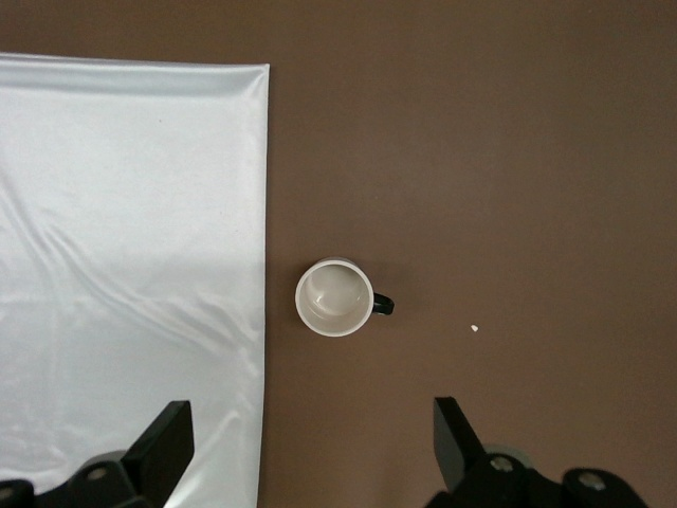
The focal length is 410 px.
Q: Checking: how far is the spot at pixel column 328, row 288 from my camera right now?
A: 57.5 cm.
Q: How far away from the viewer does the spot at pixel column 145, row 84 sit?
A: 55.1 cm.
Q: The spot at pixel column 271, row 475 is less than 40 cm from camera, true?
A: No.
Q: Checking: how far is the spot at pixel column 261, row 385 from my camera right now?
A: 59.2 cm.
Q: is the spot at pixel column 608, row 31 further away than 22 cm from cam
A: Yes.
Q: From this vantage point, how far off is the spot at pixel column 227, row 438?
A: 59.9 cm.
